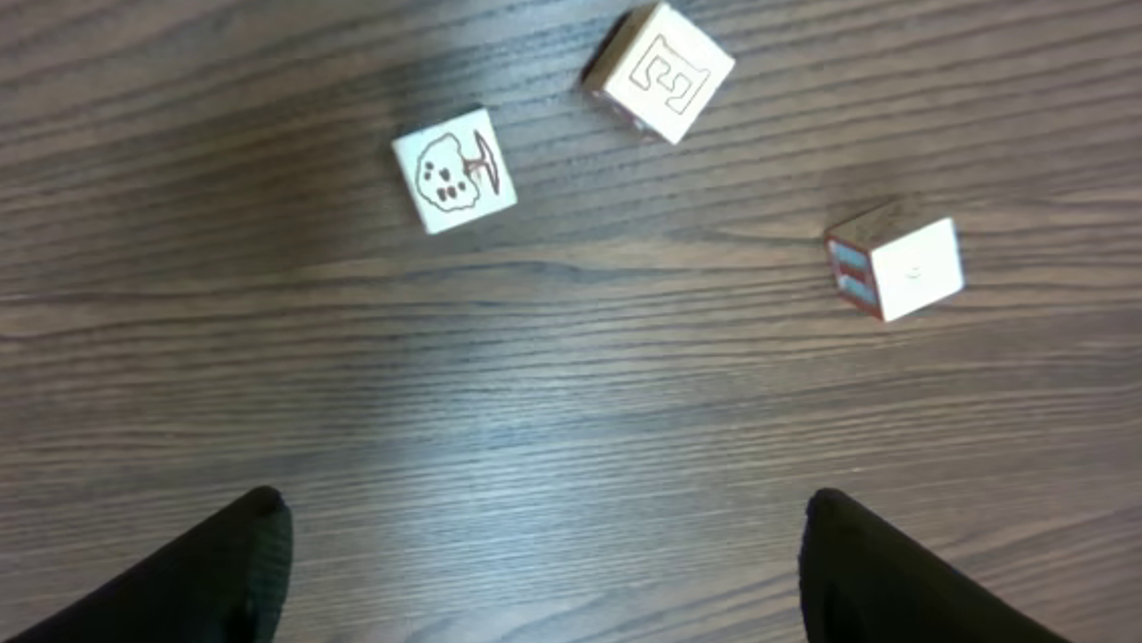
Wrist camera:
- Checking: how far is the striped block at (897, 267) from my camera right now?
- 0.228 metres
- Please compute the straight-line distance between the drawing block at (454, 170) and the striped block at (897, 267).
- 0.157 metres
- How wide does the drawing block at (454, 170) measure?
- 0.029 metres
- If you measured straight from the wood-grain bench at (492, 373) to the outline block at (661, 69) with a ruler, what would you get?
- 0.125 metres
